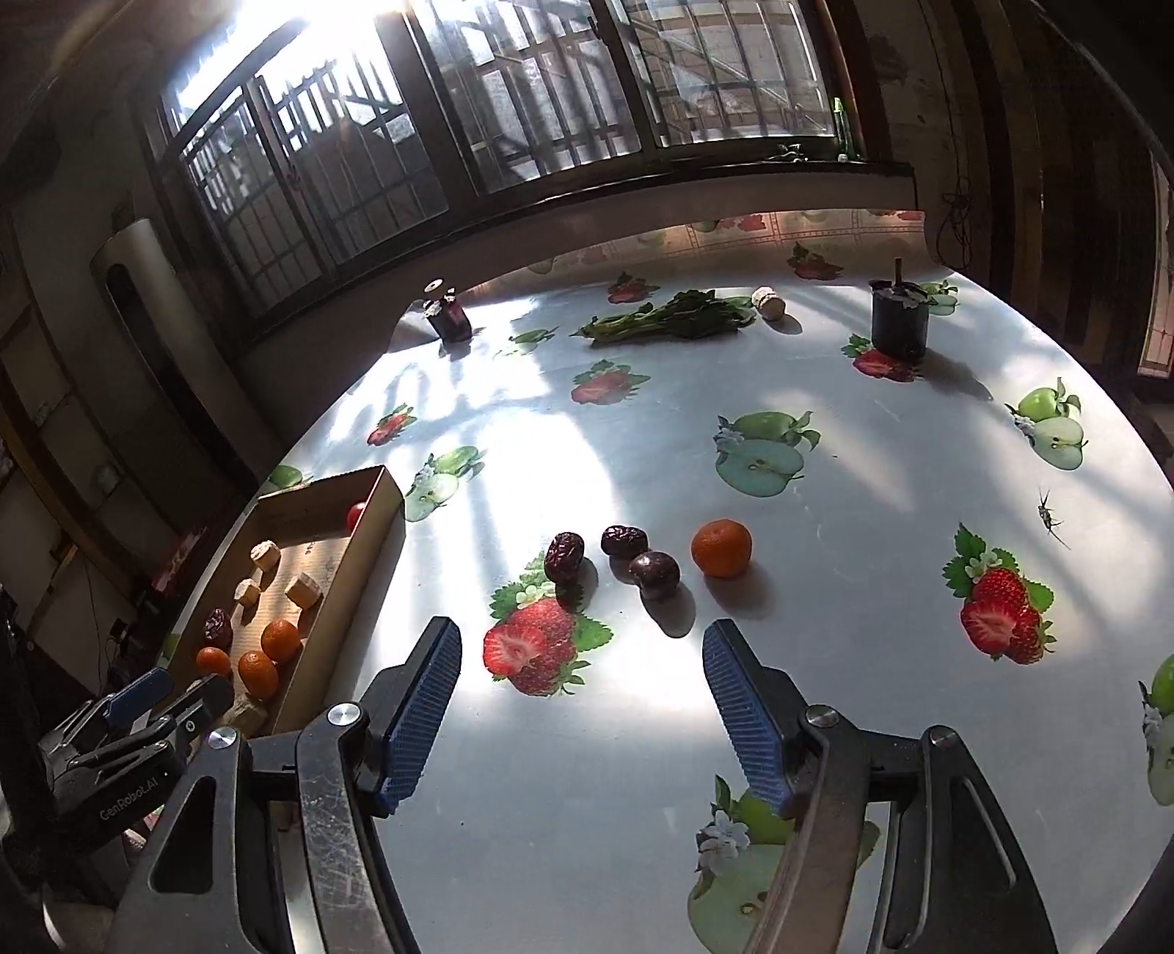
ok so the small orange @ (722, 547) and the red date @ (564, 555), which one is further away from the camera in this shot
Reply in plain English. From the camera's viewpoint, the farther of the small orange @ (722, 547) and the red date @ (564, 555) is the red date.
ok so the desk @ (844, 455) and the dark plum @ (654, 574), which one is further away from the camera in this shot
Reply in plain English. From the camera's viewpoint, the farther of the desk @ (844, 455) and the dark plum @ (654, 574) is the desk.
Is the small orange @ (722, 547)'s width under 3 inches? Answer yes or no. Yes.
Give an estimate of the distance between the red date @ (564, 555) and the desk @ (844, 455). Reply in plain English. Measured in 3D, the distance from the red date @ (564, 555) to the desk @ (844, 455) is 198 millimetres.
